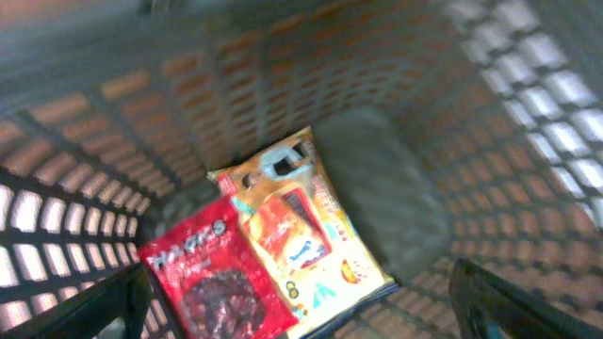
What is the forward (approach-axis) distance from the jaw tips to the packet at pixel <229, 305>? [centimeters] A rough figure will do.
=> about 16 cm
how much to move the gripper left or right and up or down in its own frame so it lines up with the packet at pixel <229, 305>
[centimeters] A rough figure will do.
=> left: 8 cm; down: 20 cm
